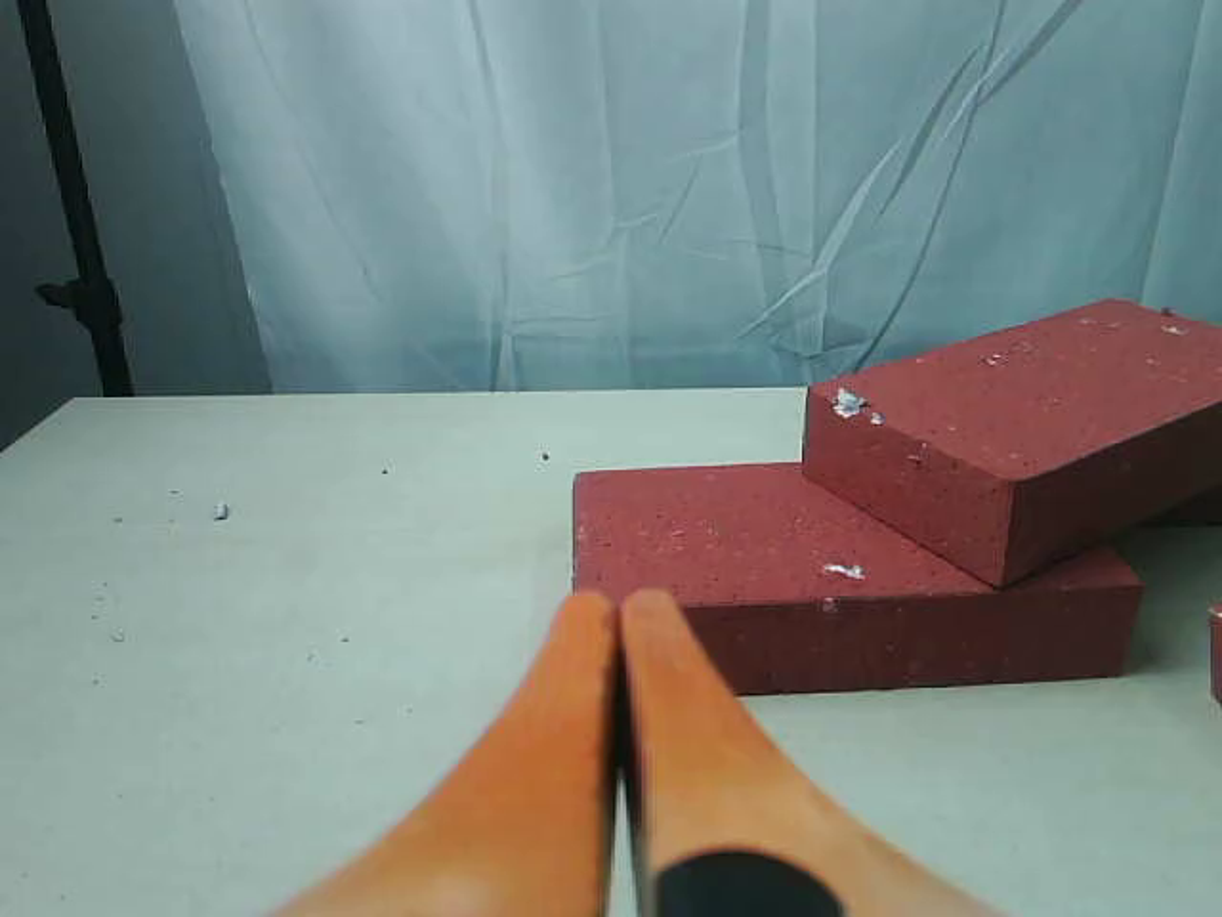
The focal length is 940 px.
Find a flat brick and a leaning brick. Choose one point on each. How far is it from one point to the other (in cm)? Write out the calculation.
Flat brick: pixel (764, 554), depth ≈ 41.7 cm
Leaning brick: pixel (1032, 430), depth ≈ 40.9 cm
Gap in the image plane ≈ 12.6 cm
Depth gap = 41.7 − 40.9 = 0.8 cm
Distance = √(gap in the image plane² + depth gap²) = √(12.6² + 0.8²) = 12.6 cm
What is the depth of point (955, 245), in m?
0.68
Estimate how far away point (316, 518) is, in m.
0.55
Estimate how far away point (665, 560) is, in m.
0.42
